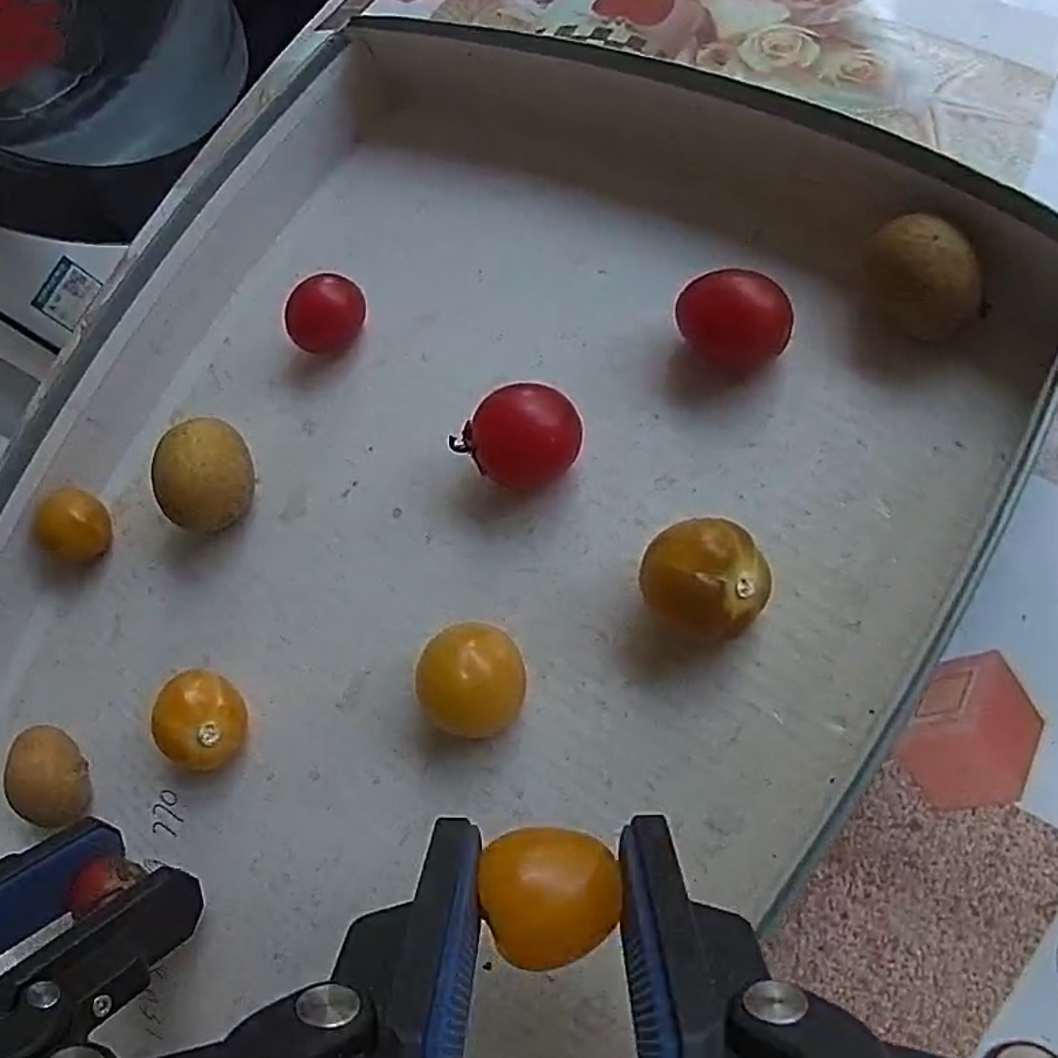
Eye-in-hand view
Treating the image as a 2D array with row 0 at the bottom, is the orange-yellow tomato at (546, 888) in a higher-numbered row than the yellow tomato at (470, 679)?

no

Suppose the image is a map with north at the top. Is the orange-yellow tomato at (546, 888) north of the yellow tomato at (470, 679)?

no

